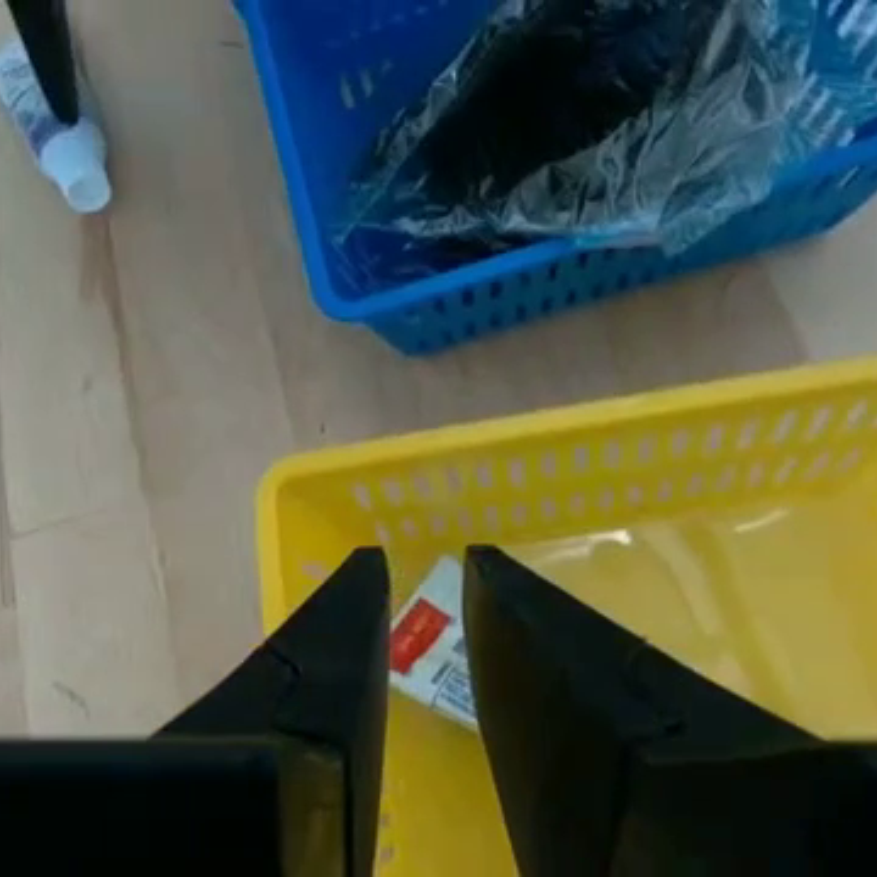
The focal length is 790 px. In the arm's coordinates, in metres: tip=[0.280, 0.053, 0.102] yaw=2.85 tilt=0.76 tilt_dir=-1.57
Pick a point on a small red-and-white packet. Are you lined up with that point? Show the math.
Small red-and-white packet: pixel (429, 656)
Going straight down, the gripper lands at: (489, 651)
Gap right in the image ~ -0.013 m
Gap up in the image ~ -0.003 m
Image right, in the arm's axes = (cos(yaw), sin(yaw)) = (cos(2.85), sin(2.85)) = (-0.958, 0.287)
Image up, in the arm's axes = (-sin(yaw), cos(yaw)) = (-0.287, -0.958)
Move = gap right * image right + gap up * image up = -0.013 * (-0.958, 0.287) + (-0.003) * (-0.287, -0.958) = (0.013, -0.001) m
New position = tip + move = (0.280, 0.053) + (0.013, -0.001) = (0.293, 0.052) m
Length of the move = sqrt(0.013**2 + (-0.001)**2) = 0.013 m
Lined up (within 0.02 m)? 0.013 < 0.02, so yes
